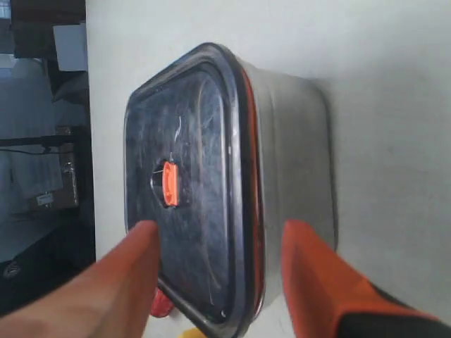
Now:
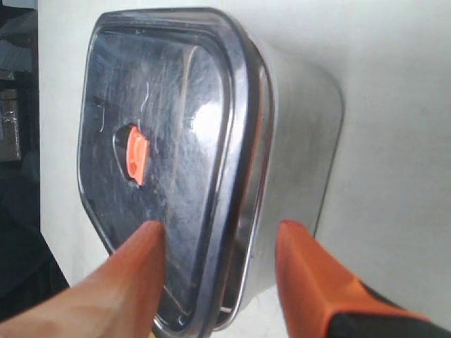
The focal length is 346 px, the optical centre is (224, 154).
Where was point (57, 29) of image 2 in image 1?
[104, 89]
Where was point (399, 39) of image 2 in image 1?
[363, 86]
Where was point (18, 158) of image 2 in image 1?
[76, 204]
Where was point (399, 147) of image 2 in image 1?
[375, 175]
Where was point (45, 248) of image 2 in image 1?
hidden
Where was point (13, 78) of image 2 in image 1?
[69, 133]
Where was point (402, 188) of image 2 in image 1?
[382, 210]
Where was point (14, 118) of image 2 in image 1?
[71, 168]
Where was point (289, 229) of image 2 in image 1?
on the gripper
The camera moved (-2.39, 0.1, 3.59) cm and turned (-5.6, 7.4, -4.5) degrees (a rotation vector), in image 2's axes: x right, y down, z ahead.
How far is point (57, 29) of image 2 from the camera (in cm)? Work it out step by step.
In image 1: (104, 89)
Lens distortion: small
With the camera's turn undone = (104, 89) rotated by (5.6, -7.4, 4.5) degrees = (55, 37)
Disparity in y = 37 - 29 = 8 px, too small to triangulate
Depth by eye ≈ 64.5 cm
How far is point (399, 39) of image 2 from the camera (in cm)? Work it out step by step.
In image 1: (363, 86)
Lens distortion: small
With the camera's turn undone = (363, 86) rotated by (5.6, -7.4, 4.5) degrees = (322, 63)
Disparity in x = 322 - 399 = -77 px
Pixels from centre = 322 - 224 = 98 px
Depth = (focal length · move right - pixels from centre · move ahead) / disparity = (346 · (-2.39) - 98 · 3.59) / (-77) = (-826.94 - 351.82) / (-77) = -1178.76 / (-77) = 15.3 cm
